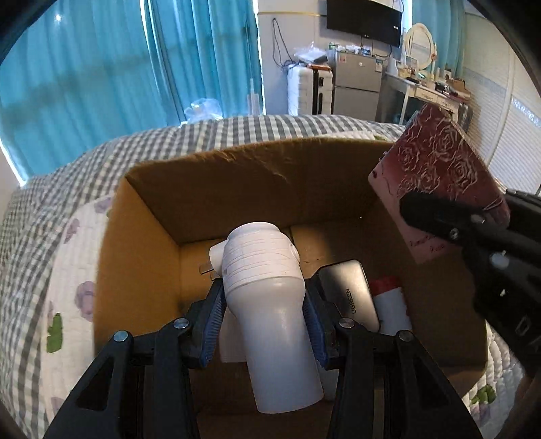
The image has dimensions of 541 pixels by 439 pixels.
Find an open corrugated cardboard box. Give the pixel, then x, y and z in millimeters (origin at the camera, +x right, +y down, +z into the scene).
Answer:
[216, 182], at (-31, -33, 137)

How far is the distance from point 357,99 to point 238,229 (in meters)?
1.678

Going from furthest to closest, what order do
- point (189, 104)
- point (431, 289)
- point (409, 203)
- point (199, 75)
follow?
point (189, 104) → point (199, 75) → point (431, 289) → point (409, 203)

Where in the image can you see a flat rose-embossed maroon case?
[443, 175]

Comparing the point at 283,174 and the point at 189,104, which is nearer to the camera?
the point at 283,174

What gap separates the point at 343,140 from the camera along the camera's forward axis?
0.125m

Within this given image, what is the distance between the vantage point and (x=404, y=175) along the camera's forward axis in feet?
0.280

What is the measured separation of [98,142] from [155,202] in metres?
1.145

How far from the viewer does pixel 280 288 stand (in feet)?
0.271

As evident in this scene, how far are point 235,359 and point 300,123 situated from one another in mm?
335

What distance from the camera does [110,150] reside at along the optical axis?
307 millimetres

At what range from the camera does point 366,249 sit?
0.633 ft

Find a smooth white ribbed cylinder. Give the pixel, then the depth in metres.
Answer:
(267,297), 0.081 metres

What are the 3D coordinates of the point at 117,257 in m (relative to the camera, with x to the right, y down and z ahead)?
(-0.082, 0.015, 0.096)

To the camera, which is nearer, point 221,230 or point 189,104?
point 221,230

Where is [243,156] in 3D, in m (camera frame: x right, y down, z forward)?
(-0.012, -0.047, 0.124)

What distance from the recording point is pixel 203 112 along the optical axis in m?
1.277

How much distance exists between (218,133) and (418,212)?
0.310m

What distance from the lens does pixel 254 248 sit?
94 millimetres

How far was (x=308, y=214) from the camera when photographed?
19.1cm

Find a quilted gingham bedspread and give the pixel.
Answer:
(67, 189)
